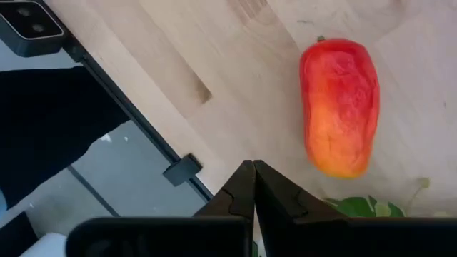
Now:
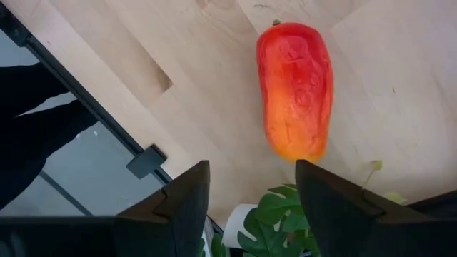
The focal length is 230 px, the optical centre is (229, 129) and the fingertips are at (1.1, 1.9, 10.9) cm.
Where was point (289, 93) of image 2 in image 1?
[334, 108]
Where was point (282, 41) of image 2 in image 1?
[327, 56]
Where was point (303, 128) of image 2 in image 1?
[346, 143]
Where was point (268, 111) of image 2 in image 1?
[311, 125]
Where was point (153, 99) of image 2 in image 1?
[192, 110]
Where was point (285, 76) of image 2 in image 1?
[330, 91]
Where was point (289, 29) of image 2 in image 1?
[335, 45]
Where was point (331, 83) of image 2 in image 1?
[377, 98]
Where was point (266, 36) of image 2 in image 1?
[311, 51]
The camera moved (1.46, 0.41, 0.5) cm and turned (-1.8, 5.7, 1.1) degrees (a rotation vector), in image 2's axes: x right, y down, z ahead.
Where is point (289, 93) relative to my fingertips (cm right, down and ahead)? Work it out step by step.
Match in image 1: (334, 108)
Lens distortion: small
Without the rotation = (334, 108) rotated by (1.8, -5.7, -1.1) degrees = (307, 100)
Parallax in x = 307 - 289 = 18 px
Pixels from centre = 307 - 229 = 78 px
Depth = (focal length * move right - pixels from centre * move ahead) / parallax = (230 * 1.46 - 78 * 0.5) / 18 = (335.8 - 39) / 18 = 296.8 / 18 = 16.5 cm
Right of the camera = (x - centre x) * depth / focal length = (289 - 229) * 16.5 / 230 = 4.3 cm
Down from the camera = (y - centre y) * depth / focal length = (93 - 129) * 16.5 / 230 = -2.6 cm
From the fingertips = (right, down, depth) - fingertips = (4.3, -2.6, 16.5) - (1.1, 1.9, 10.9) = (3.2, -4.5, 5.6) cm
Between the fingers? no
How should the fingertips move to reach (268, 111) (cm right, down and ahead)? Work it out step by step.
Match in image 1: (311, 125)
Lens distortion: small
Without the rotation = (311, 125) rotated by (1.8, -5.7, -1.1) degrees = (286, 117)
Parallax in x = 286 - 268 = 18 px
Pixels from centre = 286 - 229 = 57 px
Depth = (focal length * move right - pixels from centre * move ahead) / parallax = (230 * 1.46 - 57 * 0.5) / 18 = (335.8 - 28.5) / 18 = 307.3 / 18 = 17.1 cm
Right of the camera = (x - centre x) * depth / focal length = (268 - 229) * 17.1 / 230 = 2.9 cm
Down from the camera = (y - centre y) * depth / focal length = (111 - 129) * 17.1 / 230 = -1.3 cm
From the fingertips = (right, down, depth) - fingertips = (2.9, -1.3, 17.1) - (1.1, 1.9, 10.9) = (1.8, -3.2, 6.2) cm
Between the fingers? no
